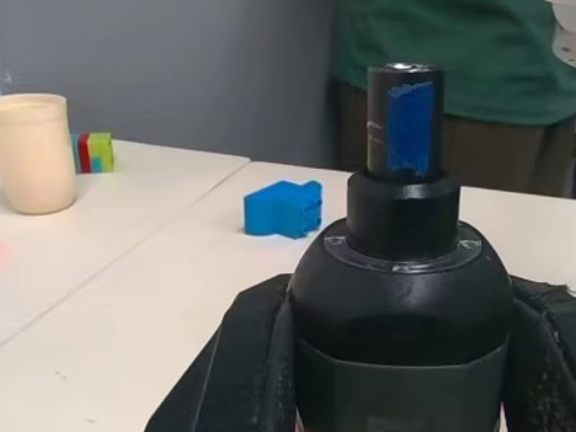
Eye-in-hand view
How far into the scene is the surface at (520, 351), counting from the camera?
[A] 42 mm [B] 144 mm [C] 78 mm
[C] 78 mm
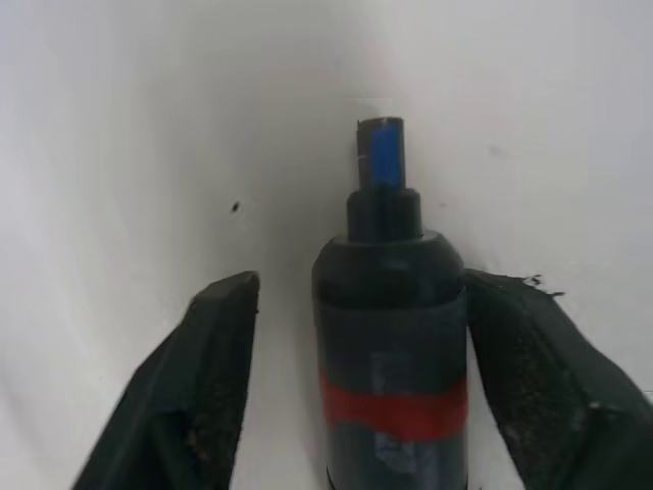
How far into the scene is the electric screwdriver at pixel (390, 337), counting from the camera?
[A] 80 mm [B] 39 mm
[A] 80 mm
